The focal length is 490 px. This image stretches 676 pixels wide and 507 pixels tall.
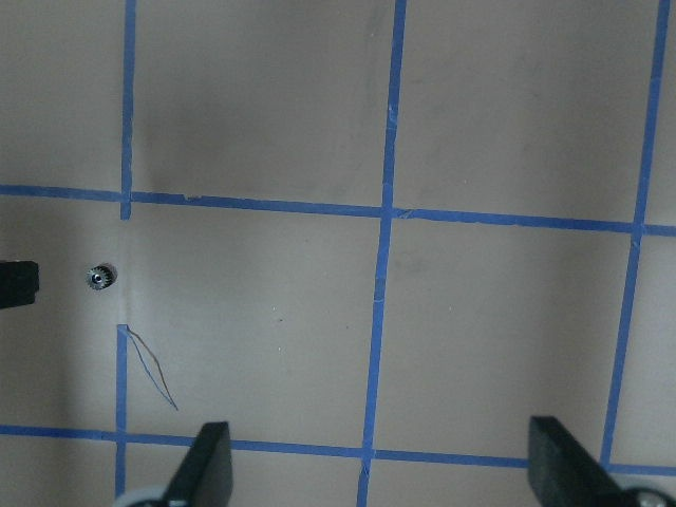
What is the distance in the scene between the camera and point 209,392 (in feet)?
1.593

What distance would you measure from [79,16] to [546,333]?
20.80 inches

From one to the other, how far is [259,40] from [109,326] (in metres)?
0.307

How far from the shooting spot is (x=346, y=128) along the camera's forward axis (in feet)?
1.496

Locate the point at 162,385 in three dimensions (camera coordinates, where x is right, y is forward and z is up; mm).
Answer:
(-176, 485, -130)

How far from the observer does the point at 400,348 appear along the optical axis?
0.480 metres

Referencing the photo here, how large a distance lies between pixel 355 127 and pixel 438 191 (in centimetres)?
9.9

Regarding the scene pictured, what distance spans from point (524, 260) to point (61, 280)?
1.460 ft

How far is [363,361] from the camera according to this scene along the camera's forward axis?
0.481 m

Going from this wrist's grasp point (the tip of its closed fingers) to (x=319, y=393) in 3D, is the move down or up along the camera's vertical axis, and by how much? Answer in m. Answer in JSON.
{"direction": "down", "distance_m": 0.081}

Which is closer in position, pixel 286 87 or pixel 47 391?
pixel 286 87

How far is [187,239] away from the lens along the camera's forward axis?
18.44 inches

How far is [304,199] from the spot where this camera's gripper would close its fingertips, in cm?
32.6

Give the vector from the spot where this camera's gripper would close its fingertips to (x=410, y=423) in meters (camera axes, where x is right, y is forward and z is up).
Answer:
(0.058, 0.328, -0.111)

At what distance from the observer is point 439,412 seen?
0.487 m

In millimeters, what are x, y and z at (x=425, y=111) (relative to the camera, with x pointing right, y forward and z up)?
(78, 454, 131)

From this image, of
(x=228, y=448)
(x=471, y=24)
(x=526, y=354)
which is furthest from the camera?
(x=526, y=354)

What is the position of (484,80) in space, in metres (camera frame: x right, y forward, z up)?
(0.132, 0.451, 0.159)

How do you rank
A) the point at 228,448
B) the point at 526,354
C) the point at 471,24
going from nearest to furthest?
the point at 228,448 → the point at 471,24 → the point at 526,354

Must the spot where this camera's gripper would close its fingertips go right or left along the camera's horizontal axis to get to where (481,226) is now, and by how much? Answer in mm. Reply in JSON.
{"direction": "right", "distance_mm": 122}

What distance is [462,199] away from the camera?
0.463 meters

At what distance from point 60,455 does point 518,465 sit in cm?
46.1

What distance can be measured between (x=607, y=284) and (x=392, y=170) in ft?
0.770

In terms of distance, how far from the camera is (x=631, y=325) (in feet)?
1.562

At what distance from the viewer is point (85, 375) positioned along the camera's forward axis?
484mm

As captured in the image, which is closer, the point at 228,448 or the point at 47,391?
the point at 228,448

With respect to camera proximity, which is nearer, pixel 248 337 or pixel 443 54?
pixel 443 54
